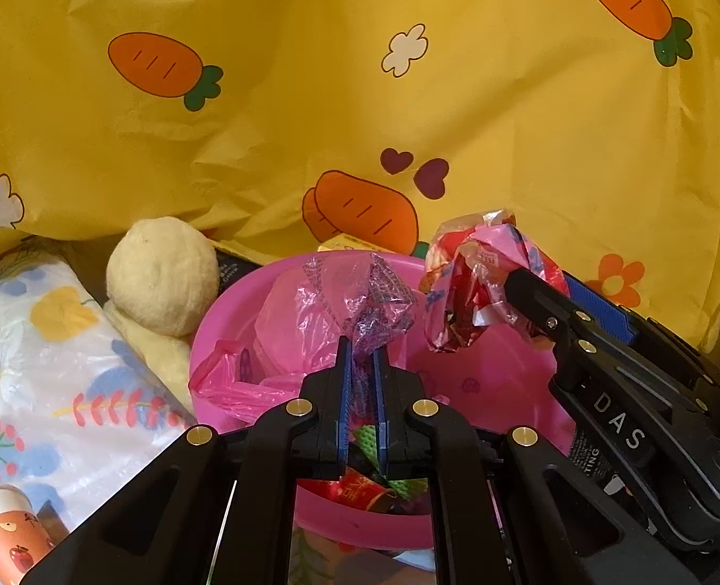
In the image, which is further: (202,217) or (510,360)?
(202,217)

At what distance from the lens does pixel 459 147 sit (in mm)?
316

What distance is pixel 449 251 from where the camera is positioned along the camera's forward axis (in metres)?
0.150

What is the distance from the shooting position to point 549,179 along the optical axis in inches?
11.14

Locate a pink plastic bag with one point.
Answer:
(239, 380)

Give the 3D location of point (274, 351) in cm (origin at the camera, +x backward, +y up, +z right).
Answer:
(-13.7, -2.6, -3.8)

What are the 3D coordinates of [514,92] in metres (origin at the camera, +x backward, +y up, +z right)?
(-0.253, 0.200, 0.158)

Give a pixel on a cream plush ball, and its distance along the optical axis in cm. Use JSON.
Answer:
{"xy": [162, 274], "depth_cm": 28.3}

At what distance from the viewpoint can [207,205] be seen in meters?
0.445

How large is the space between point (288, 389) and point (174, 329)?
24.4 cm

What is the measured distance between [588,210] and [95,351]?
19.36 inches

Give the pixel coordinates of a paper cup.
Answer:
(1, 527)

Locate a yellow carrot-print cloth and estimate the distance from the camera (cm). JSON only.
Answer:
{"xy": [365, 89], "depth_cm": 31.7}

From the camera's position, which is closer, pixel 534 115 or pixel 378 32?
pixel 534 115

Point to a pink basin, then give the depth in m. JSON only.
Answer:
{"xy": [239, 311], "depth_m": 0.203}

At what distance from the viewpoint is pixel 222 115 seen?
1.212 feet

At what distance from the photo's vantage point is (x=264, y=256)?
1.614ft

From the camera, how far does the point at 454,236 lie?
15.1cm

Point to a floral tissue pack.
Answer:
(38, 354)

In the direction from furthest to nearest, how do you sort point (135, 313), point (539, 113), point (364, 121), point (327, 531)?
point (364, 121) > point (135, 313) > point (539, 113) > point (327, 531)

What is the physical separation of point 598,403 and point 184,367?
0.359 meters

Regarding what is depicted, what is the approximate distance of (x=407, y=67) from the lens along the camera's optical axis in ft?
0.917

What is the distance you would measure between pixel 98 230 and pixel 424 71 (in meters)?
0.423
